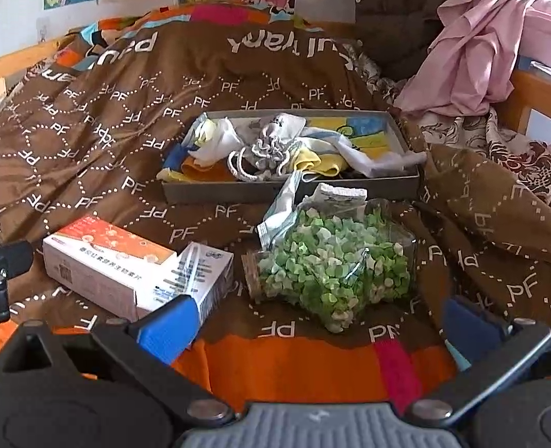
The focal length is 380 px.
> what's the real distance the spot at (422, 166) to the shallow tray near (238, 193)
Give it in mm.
256
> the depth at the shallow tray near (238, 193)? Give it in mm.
510
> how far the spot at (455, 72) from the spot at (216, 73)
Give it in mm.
489
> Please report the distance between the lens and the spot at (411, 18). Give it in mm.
787
